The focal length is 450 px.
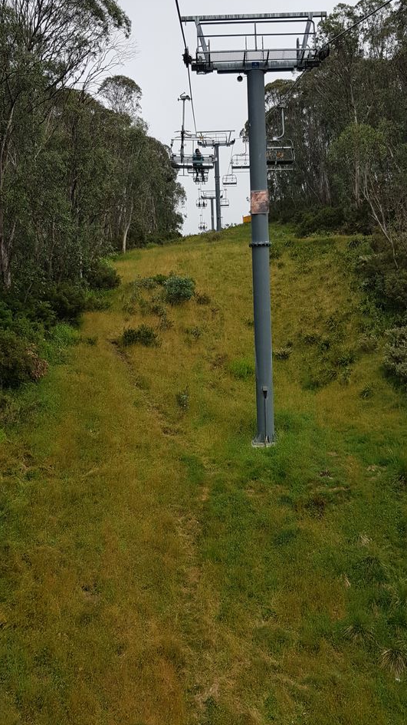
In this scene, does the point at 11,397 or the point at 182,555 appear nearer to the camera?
the point at 182,555

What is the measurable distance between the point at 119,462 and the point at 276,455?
140 inches

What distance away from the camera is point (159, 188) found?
50029 millimetres

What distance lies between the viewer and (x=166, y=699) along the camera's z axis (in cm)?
572

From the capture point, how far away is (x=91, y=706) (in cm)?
550

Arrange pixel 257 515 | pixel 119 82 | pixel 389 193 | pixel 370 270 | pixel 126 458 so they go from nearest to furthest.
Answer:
pixel 257 515
pixel 126 458
pixel 370 270
pixel 389 193
pixel 119 82

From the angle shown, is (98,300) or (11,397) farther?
(98,300)

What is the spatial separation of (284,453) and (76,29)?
695 inches

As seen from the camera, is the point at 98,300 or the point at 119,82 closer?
the point at 98,300

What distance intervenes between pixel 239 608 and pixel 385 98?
3321 centimetres

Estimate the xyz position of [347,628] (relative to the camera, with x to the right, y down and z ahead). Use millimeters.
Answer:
(2001, 3686, 6366)

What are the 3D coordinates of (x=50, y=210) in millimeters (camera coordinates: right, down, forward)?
(-6020, -5997, 17594)

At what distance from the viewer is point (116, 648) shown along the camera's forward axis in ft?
20.5

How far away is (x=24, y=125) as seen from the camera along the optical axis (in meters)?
16.3

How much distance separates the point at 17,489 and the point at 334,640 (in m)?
6.21

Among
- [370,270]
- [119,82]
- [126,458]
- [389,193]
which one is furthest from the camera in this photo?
[119,82]

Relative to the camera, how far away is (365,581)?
7098mm

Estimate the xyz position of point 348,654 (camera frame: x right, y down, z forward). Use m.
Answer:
(1.93, 3.88, 6.13)

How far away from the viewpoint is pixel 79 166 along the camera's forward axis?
20639 millimetres

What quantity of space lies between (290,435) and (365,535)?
3.52m

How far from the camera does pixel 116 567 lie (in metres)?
7.54

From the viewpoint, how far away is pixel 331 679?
5.83m

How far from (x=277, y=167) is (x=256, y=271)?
371cm
